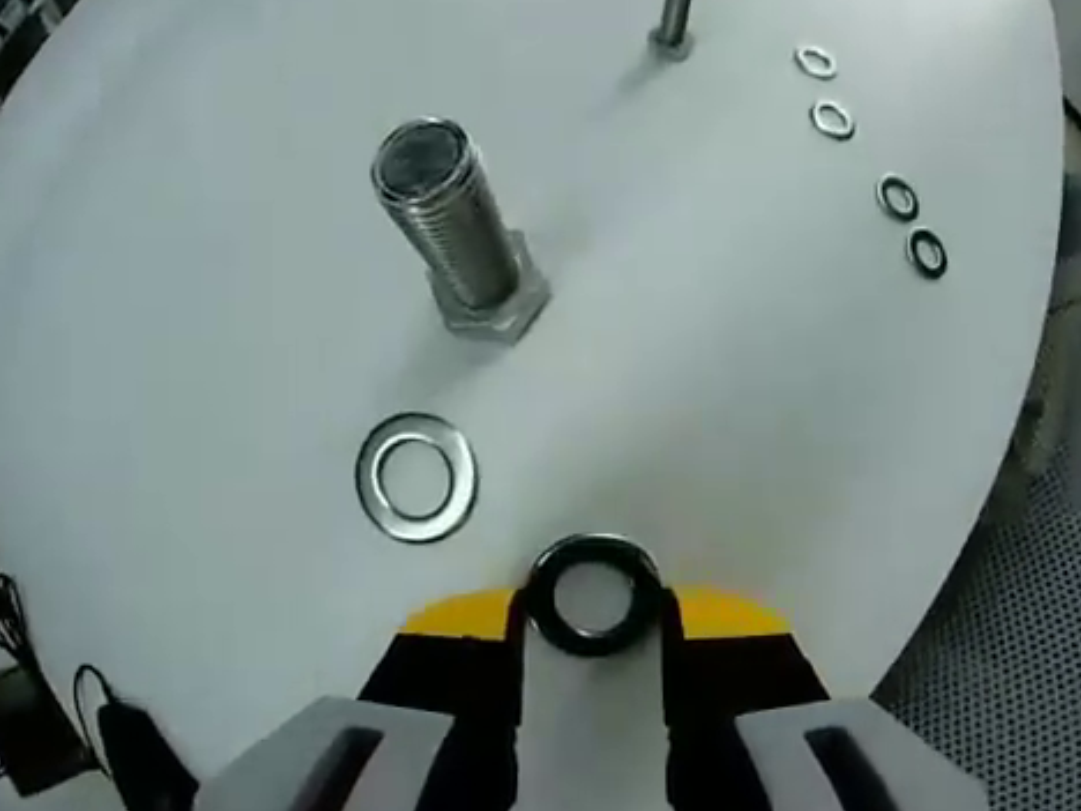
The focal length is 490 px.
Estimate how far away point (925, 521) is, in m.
0.12
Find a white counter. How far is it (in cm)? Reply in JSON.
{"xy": [185, 250], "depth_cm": 14.1}
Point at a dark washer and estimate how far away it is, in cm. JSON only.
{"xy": [592, 594], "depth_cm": 12.2}
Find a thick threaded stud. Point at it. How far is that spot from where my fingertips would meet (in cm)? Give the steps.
Where the fingertips would meet: pixel (575, 561), depth ≈ 12.4 cm
Thick threaded stud: pixel (451, 227), depth ≈ 8.1 cm
Ahead = object depth - fingertip depth = 8.1 - 12.4 = -4.3 cm
Right of the fingertips ≈ -2.1 cm
Down from the fingertips ≈ -7.6 cm
Total distance = √(ahead² + right² + down²) = √((-4.3)² + (-2.1)² + (-7.6)²) = 9.0 cm
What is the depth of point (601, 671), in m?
0.12
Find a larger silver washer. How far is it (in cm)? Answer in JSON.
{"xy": [416, 477], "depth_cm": 12.8}
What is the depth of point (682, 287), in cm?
13.7
